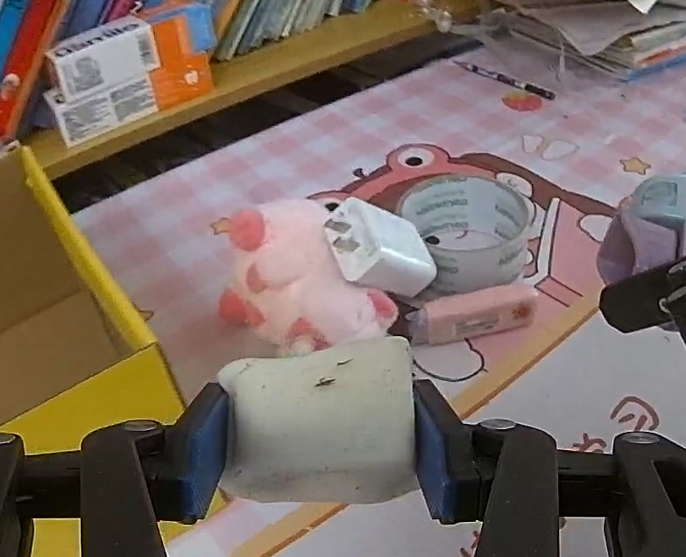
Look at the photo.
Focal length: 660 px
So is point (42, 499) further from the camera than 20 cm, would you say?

No.

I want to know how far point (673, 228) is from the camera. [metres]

0.216

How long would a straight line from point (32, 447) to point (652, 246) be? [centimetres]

23.1

